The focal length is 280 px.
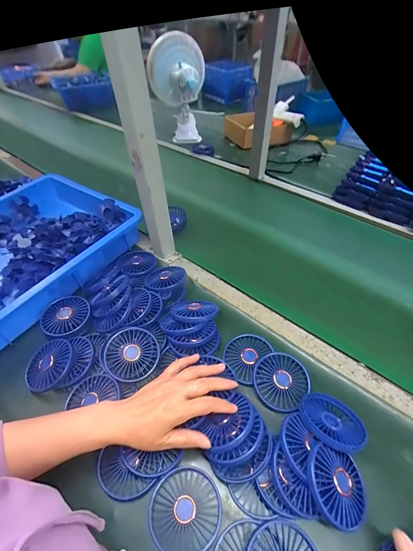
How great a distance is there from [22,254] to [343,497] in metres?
0.728

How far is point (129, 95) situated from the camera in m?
0.406

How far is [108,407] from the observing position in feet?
1.210

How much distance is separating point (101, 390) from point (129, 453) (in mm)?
112

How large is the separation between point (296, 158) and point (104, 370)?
3.129 feet

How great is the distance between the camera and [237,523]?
33.9 centimetres

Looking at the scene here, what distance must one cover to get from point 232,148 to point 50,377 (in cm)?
98.3

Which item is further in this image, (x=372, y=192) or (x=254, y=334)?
(x=372, y=192)

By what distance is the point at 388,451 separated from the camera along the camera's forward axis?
0.380m

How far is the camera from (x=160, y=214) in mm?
576

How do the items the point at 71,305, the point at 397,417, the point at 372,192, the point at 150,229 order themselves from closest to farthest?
1. the point at 397,417
2. the point at 71,305
3. the point at 150,229
4. the point at 372,192

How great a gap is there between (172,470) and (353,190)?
77.0cm

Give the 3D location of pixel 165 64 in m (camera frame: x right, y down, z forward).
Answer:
(-0.143, -0.734, 0.970)

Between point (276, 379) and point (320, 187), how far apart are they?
0.723 meters

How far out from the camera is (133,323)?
1.658 feet

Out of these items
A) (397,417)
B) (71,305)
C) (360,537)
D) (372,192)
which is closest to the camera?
(360,537)

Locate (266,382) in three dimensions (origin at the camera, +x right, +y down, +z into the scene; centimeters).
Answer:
(9.3, 16.6, 43.4)

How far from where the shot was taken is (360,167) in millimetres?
825

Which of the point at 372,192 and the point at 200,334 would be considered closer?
the point at 200,334

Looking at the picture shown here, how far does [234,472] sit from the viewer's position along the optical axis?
35.7 cm

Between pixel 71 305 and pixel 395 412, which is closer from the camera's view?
pixel 395 412

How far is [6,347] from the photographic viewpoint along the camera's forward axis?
0.512 metres

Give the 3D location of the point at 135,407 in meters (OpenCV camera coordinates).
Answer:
(-0.093, 0.172, 0.364)
